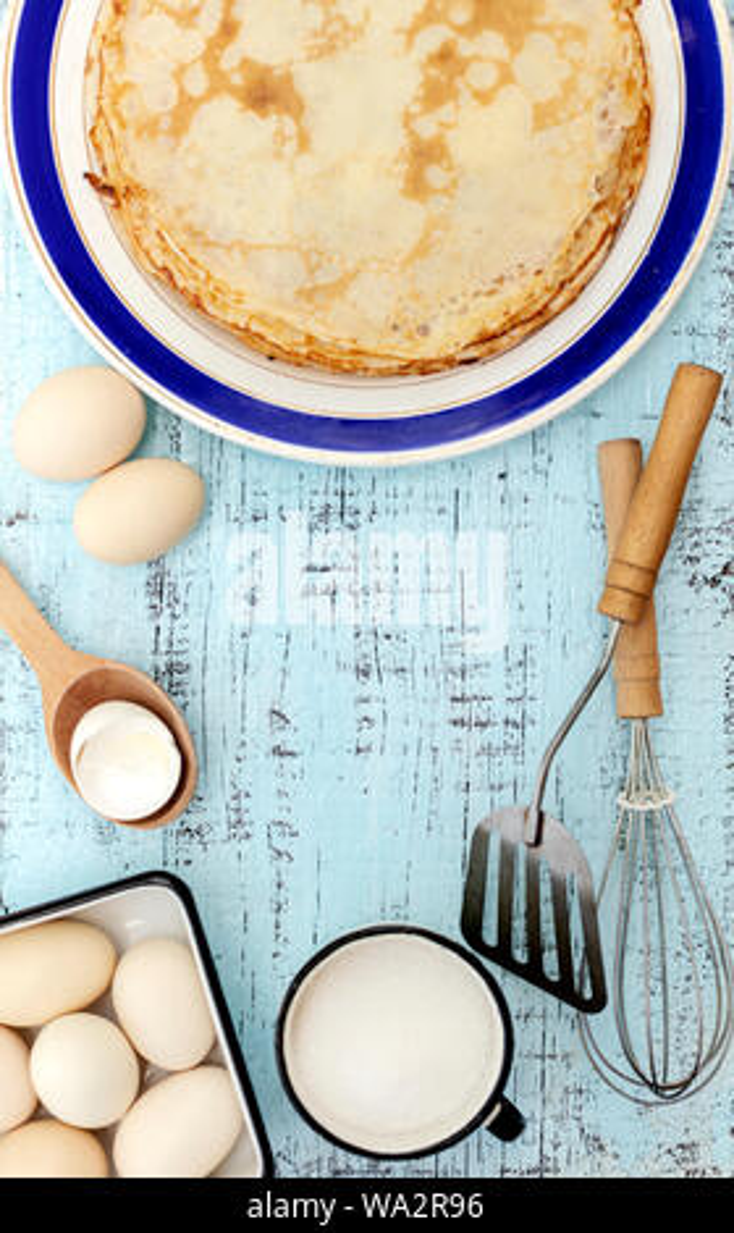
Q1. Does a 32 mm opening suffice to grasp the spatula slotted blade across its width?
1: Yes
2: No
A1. 2: No

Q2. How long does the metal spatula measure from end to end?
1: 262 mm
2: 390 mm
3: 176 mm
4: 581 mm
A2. 1: 262 mm

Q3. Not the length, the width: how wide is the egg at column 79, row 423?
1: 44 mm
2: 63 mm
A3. 1: 44 mm

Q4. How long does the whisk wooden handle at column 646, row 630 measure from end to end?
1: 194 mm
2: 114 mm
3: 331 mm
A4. 2: 114 mm

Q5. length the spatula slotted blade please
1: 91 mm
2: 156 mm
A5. 1: 91 mm

